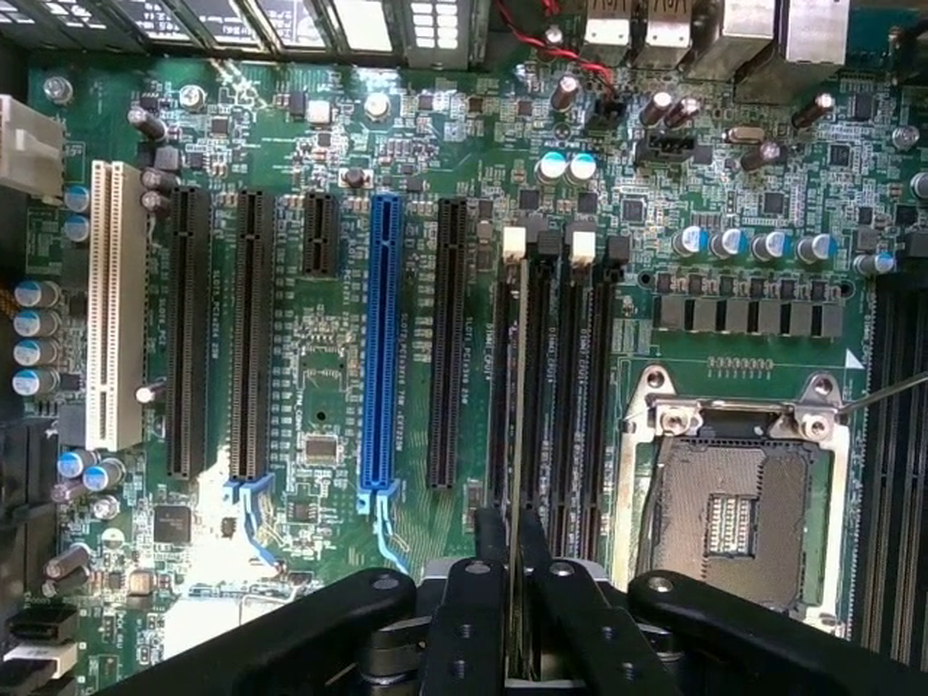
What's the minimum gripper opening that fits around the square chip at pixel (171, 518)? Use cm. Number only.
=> 1.2
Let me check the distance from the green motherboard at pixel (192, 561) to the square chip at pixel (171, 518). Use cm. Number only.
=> 1.6
